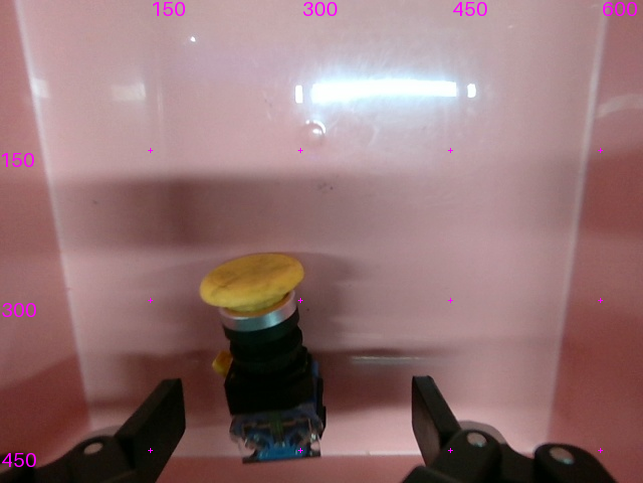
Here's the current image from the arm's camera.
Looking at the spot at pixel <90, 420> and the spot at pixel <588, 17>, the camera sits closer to the spot at pixel <588, 17>.
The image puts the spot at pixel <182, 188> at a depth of 15.8 centimeters.
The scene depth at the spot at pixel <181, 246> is 16.4 centimeters.
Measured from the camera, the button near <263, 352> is 14.5 centimeters away.
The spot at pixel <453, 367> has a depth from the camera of 17.6 centimeters.
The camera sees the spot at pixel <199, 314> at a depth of 17.1 centimeters.
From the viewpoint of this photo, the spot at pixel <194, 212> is 16.0 centimeters away.
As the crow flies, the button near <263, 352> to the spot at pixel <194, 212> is 6.4 centimeters.
